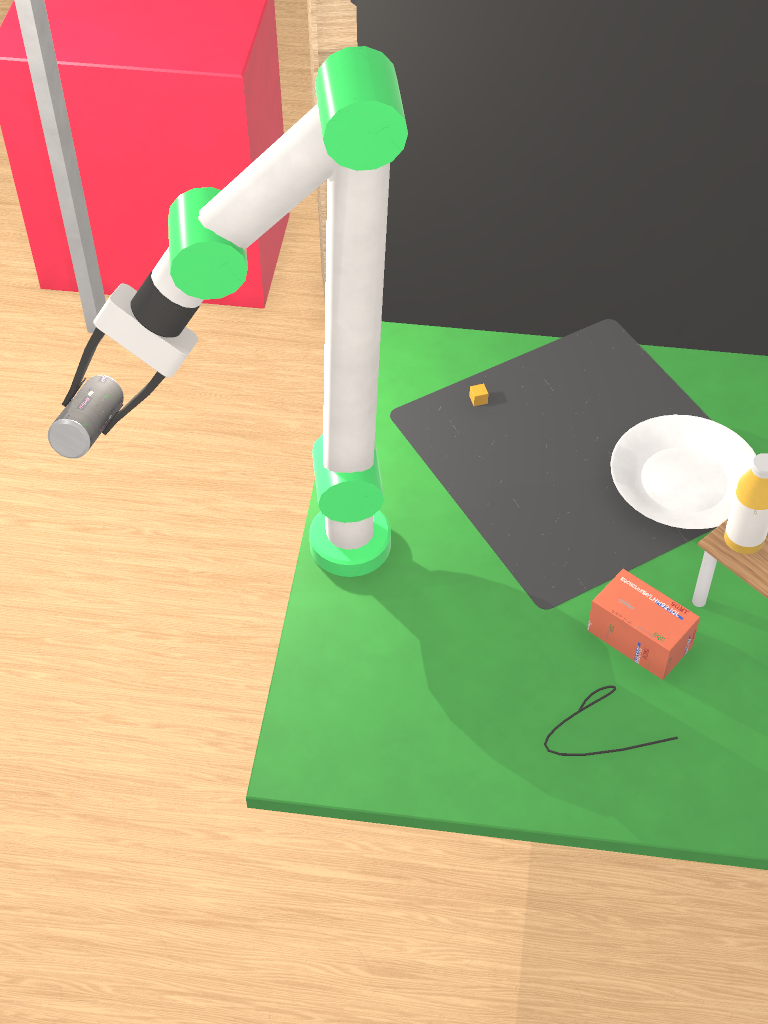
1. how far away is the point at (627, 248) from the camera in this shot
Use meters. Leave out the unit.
2.51
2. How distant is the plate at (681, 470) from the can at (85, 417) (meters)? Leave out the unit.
0.88
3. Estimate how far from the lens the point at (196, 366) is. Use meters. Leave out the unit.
3.34
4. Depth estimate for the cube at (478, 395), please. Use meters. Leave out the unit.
2.29
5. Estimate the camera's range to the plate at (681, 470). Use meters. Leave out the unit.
2.21
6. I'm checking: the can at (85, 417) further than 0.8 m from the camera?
Yes.
